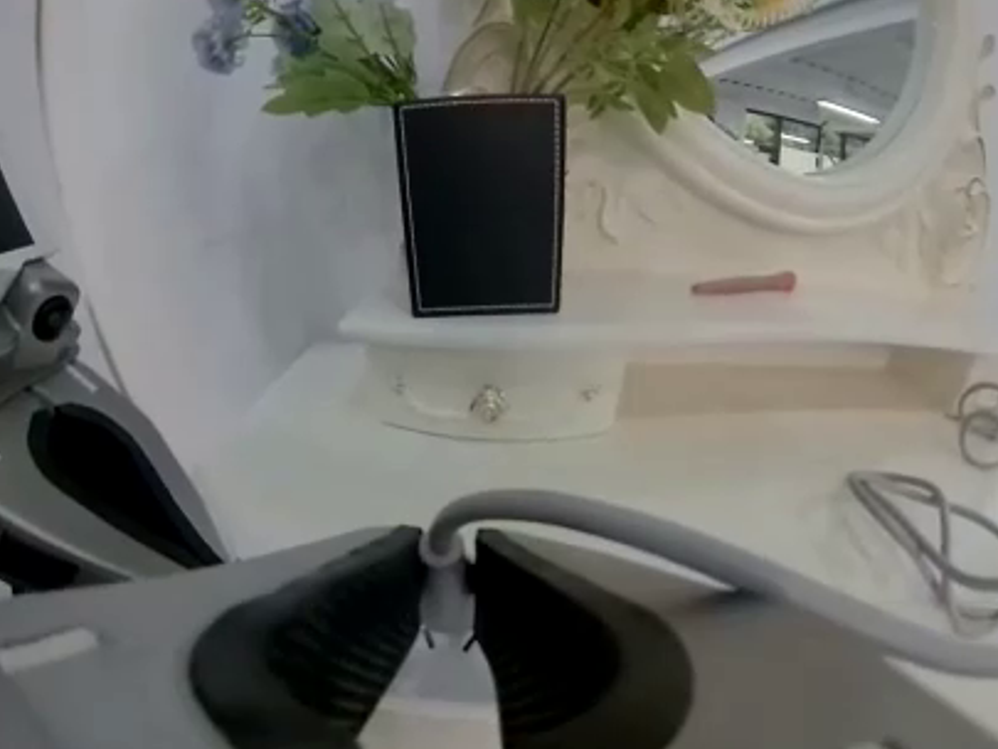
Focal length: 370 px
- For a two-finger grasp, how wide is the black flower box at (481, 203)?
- approx. 8.6 centimeters
